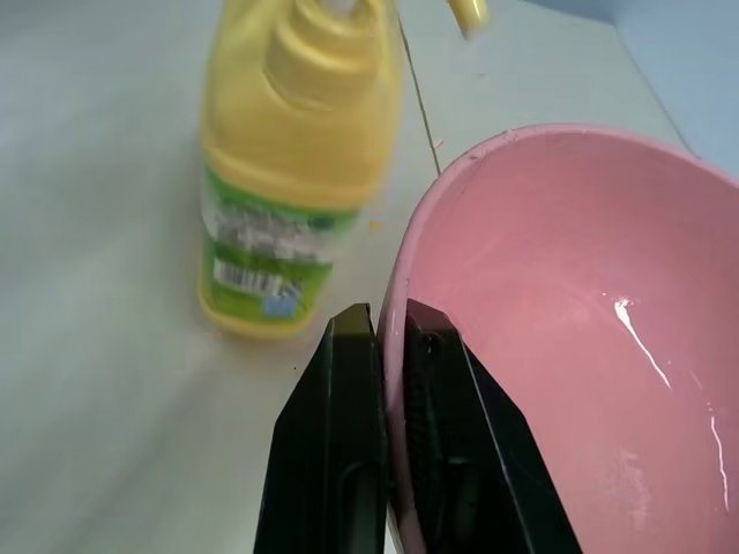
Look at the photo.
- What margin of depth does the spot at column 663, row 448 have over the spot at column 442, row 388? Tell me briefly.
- Looks like 7.5 centimeters.
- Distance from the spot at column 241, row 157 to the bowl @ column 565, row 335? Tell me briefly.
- About 11.5 centimeters.
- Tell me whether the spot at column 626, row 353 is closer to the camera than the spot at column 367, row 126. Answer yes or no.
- no
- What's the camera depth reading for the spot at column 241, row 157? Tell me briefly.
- Around 13.3 centimeters.
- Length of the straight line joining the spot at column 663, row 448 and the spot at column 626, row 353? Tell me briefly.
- roughly 3.0 centimeters
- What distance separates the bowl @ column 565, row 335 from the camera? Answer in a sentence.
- It's about 14.7 centimeters away.
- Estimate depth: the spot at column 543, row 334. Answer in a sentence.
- It's roughly 14.5 centimeters from the lens.
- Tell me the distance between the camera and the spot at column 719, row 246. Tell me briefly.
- Depth: 13.8 centimeters.
